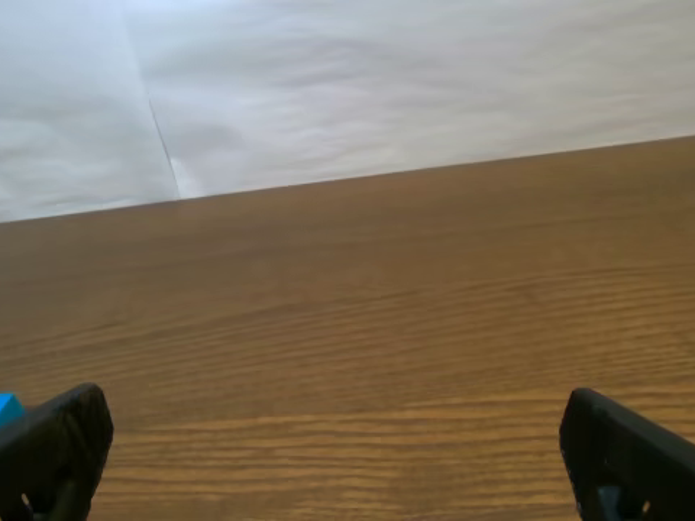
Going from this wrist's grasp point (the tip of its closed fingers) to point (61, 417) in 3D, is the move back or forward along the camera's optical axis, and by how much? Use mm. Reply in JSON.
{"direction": "back", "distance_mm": 18}

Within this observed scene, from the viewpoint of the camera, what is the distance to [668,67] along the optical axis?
572 millimetres

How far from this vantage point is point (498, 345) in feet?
1.139

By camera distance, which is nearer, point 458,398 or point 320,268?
point 458,398

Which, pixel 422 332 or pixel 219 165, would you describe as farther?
pixel 219 165

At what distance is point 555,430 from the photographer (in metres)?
0.282

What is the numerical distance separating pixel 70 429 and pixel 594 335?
0.347m

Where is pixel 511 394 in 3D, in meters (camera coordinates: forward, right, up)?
(0.308, 0.106, -0.087)

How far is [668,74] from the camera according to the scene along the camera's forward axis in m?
0.576

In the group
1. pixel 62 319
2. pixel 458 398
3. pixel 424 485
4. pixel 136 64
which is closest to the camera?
pixel 424 485

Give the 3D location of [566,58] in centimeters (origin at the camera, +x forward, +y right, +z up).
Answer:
(56.1, 25.6, 23.6)

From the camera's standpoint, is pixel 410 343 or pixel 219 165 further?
pixel 219 165

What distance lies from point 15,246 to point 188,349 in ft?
1.203

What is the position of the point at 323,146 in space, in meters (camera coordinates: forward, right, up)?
(0.610, -0.031, 0.146)

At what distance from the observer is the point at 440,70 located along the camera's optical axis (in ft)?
1.847

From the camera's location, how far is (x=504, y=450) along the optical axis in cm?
27.5

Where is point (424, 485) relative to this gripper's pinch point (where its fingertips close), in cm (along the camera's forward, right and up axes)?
(16.3, 4.6, -9.3)

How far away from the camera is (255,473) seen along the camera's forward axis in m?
0.279

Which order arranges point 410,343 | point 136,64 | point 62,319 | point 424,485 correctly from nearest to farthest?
point 424,485, point 410,343, point 62,319, point 136,64

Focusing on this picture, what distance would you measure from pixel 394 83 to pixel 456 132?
103 millimetres

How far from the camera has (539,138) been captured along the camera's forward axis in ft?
2.011

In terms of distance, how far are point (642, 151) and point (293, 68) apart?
0.441 m

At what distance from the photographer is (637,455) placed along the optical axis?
0.249 feet

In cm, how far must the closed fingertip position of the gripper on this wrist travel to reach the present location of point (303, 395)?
23.7

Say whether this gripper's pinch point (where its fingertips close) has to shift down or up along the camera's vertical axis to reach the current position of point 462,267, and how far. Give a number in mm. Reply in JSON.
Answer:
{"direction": "up", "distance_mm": 26}

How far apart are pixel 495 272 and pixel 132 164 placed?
0.479 m

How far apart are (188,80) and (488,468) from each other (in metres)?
0.519
